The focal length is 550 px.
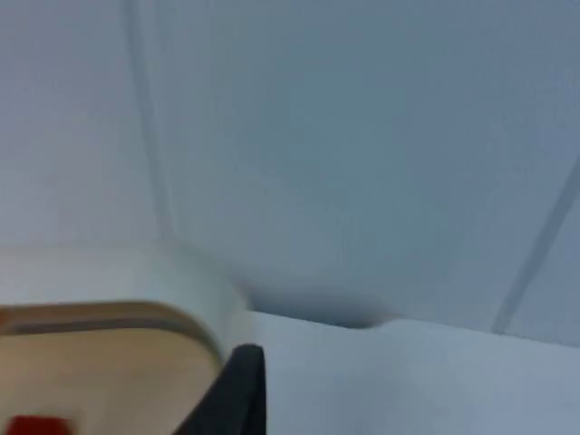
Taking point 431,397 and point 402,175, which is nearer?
point 402,175

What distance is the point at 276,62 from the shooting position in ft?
1.56

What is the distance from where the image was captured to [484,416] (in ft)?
1.93

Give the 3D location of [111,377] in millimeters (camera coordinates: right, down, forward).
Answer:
(-197, 160, 615)

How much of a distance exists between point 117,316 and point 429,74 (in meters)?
0.47

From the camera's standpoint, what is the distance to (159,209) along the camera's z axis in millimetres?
636

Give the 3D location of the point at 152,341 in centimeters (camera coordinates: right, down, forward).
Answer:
(-16.0, 12.7, 65.1)

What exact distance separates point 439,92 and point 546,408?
36.1cm

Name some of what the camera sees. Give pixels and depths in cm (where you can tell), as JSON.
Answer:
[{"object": "red block", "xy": [36, 424]}, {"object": "raised lid", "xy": [119, 313], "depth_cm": 69.2}]

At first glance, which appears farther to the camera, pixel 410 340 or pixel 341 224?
pixel 410 340

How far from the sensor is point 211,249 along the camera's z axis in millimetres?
668

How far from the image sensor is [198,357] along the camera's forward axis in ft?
2.08

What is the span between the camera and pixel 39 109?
0.57 meters

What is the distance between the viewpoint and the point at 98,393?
0.60 m

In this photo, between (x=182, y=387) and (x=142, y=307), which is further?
(x=142, y=307)

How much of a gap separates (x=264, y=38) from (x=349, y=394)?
37.8 cm

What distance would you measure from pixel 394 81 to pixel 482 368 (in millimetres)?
349

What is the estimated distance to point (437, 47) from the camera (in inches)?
17.34
